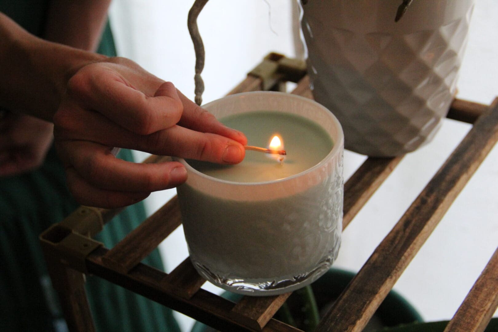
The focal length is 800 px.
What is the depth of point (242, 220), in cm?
40.6
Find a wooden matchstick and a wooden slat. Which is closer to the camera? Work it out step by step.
Wooden matchstick: pixel (265, 150), depth ≈ 43.4 cm
Wooden slat: pixel (145, 237), depth ≈ 51.7 cm
Depths: 43.4 < 51.7
Closer: wooden matchstick
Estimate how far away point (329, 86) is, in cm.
51.0
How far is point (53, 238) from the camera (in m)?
0.536
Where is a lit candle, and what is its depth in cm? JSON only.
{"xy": [267, 198], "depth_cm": 39.8}
